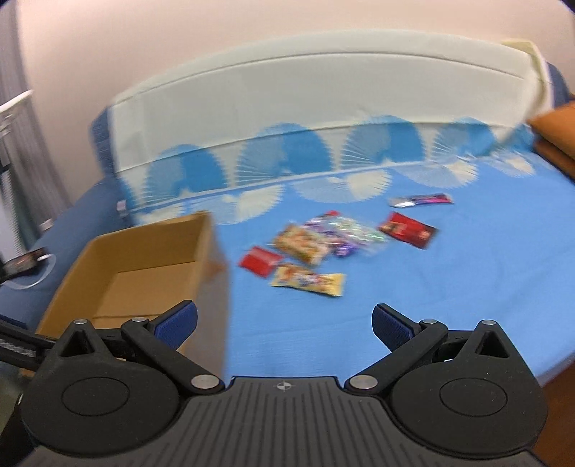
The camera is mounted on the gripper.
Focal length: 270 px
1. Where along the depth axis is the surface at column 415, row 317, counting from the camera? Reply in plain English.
The z-distance from the camera to the surface at column 415, row 317 is 0.352m.
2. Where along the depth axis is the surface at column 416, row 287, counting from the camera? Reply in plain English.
The z-distance from the camera to the surface at column 416, row 287 is 0.396m.
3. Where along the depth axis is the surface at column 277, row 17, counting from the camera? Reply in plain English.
The z-distance from the camera to the surface at column 277, row 17 is 0.645m.
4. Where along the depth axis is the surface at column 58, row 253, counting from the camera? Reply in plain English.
The z-distance from the camera to the surface at column 58, row 253 is 0.446m.
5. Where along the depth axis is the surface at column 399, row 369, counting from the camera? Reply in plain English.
The z-distance from the camera to the surface at column 399, row 369 is 0.061m.
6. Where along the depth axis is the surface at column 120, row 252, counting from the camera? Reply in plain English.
The z-distance from the camera to the surface at column 120, row 252 is 0.507m.
